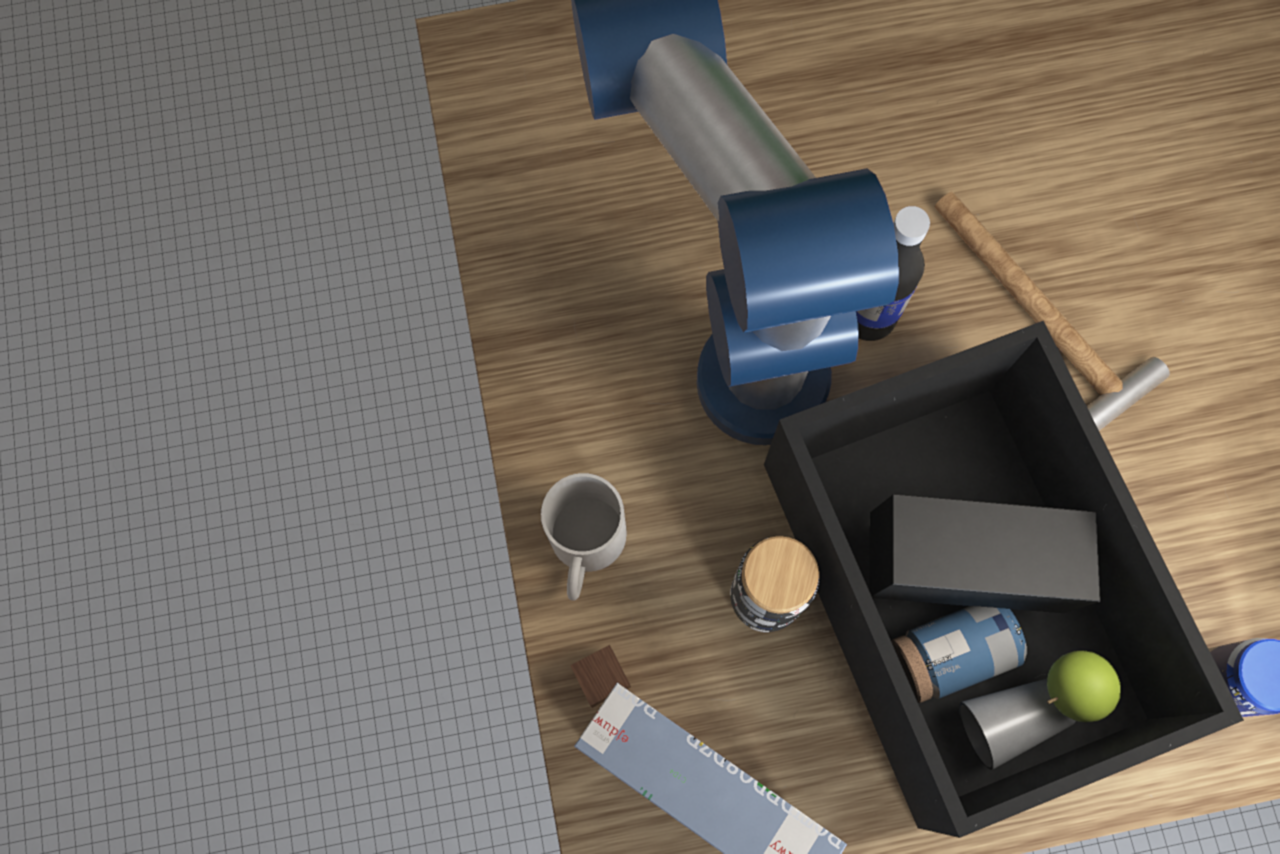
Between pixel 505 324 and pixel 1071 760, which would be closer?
pixel 1071 760

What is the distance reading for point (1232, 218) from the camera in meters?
1.342

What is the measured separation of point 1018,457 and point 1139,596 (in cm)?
20.5

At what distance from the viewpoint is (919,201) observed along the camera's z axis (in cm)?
135.1

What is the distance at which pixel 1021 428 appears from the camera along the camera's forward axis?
4.082ft

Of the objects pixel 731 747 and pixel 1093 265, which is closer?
pixel 731 747

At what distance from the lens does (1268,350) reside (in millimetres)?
1302

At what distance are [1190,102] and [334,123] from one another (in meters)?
1.544

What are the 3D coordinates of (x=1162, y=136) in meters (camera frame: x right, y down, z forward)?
(0.574, -0.319, 1.368)

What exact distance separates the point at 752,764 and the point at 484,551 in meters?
1.009

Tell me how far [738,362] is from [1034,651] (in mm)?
434

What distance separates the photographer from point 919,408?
1239mm

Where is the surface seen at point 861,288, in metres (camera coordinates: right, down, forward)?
(0.162, -0.101, 0.910)

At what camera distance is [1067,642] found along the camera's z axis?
1222mm

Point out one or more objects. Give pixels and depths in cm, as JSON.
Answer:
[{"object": "jar", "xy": [960, 650], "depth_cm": 115.4}, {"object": "mug", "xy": [584, 525], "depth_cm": 125.7}]

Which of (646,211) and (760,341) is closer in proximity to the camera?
(760,341)

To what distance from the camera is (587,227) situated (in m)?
1.348

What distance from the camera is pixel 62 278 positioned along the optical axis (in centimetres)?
227.0
